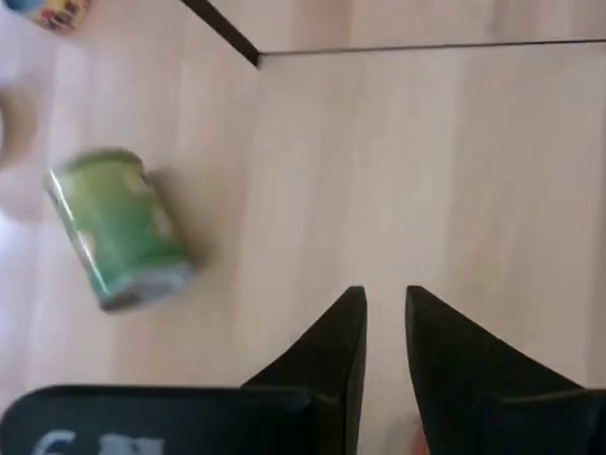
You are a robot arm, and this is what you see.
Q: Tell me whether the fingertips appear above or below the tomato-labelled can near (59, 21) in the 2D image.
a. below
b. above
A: a. below
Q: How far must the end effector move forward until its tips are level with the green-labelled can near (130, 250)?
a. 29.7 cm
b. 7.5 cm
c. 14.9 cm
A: c. 14.9 cm
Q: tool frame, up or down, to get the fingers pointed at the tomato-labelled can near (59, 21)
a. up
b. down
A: a. up
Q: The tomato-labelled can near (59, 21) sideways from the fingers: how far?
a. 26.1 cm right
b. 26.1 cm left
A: b. 26.1 cm left
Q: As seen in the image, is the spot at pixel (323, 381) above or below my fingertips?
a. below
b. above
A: a. below
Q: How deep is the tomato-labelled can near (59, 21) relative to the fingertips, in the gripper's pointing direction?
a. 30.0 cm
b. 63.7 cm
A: a. 30.0 cm
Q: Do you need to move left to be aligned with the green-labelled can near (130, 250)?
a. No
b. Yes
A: b. Yes
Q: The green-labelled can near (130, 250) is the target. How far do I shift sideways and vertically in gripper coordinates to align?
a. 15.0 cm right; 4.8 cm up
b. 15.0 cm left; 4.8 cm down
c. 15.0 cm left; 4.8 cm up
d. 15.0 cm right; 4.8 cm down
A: b. 15.0 cm left; 4.8 cm down
